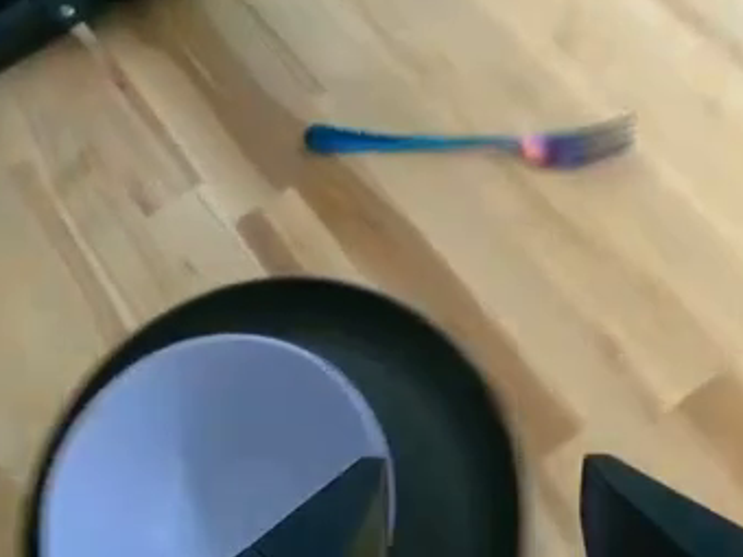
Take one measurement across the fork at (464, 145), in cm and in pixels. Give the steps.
Real size: about 20.1 cm
Edge pixels: (309, 150), (632, 141)
Apparent size = sqrt((632 - 309)^2 + (150 - 141)^2) = 323 px
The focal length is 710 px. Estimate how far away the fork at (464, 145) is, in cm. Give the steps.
Depth = focal length * real size / apparent size = 710 * 20.1 / 323 = 44.2 cm
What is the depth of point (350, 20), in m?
0.485
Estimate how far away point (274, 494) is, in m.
0.355
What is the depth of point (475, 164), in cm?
43.5
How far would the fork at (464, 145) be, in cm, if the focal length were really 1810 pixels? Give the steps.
Depth = focal length * real size / apparent size = 1810 * 20.1 / 323 = 112.6 cm
